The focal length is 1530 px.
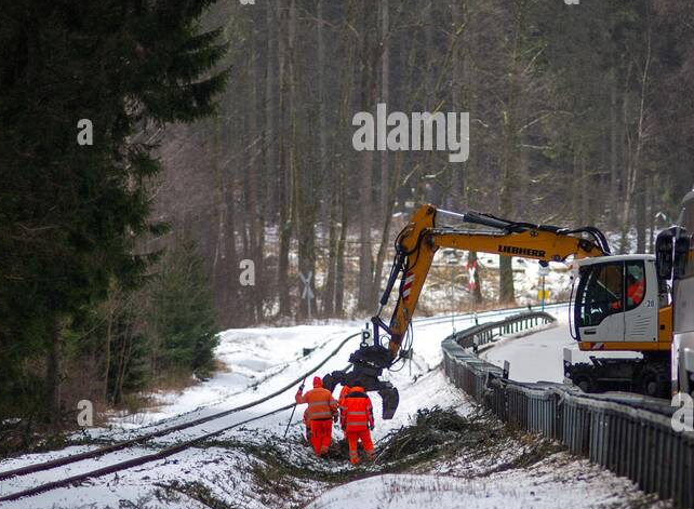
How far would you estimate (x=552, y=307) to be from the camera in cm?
6680

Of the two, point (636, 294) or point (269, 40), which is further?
point (269, 40)

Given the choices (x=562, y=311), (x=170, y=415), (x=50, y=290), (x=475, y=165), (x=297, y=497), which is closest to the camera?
(x=297, y=497)

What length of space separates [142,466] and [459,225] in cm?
5775

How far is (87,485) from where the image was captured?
1916cm

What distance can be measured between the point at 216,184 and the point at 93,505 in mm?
47621

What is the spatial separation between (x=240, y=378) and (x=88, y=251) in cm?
2067

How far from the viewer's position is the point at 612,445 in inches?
649

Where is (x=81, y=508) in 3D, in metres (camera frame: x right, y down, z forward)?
(-2.81, 2.69, 16.57)

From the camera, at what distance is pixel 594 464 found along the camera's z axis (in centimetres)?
1745

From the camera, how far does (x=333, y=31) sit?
77.8 m

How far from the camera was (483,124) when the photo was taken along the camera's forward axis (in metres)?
69.9

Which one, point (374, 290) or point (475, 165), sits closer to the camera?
point (374, 290)

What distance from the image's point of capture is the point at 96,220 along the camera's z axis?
87.5 ft

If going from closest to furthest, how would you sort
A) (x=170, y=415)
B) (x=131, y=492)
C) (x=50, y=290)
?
(x=131, y=492)
(x=50, y=290)
(x=170, y=415)

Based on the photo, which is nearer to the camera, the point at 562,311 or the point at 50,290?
the point at 50,290

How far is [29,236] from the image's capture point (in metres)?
25.3

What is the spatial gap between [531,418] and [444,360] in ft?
61.3

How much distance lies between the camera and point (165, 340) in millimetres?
44129

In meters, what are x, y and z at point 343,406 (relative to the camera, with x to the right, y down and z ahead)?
(-0.06, 2.59, 26.26)

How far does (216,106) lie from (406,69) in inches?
1995

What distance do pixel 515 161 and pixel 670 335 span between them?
39839 millimetres

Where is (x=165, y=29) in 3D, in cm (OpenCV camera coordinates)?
(-318, -395, 2697)
